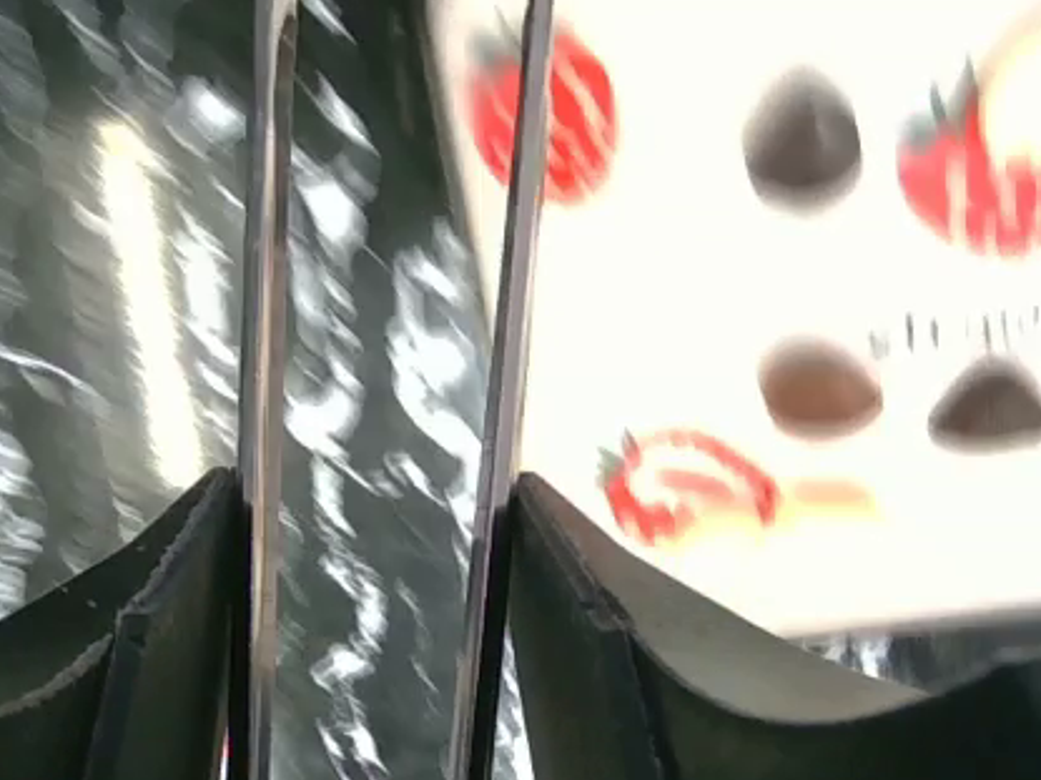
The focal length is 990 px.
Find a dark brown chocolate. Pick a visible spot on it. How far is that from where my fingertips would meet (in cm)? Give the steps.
Where the fingertips would meet: pixel (372, 495), depth ≈ 14.9 cm
Dark brown chocolate: pixel (994, 407), depth ≈ 31.4 cm
Forward = object depth − fingertip depth = 31.4 − 14.9 = 16.5 cm
Right of the fingertips ≈ 19.9 cm
Down from the fingertips ≈ -0.6 cm
Straight-line distance = √(forward² + right² + down²) = √(16.5² + 19.9² + (-0.6)²) = 25.9 cm
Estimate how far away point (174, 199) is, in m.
0.324
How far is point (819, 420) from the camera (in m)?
0.325
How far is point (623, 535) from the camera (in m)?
0.344
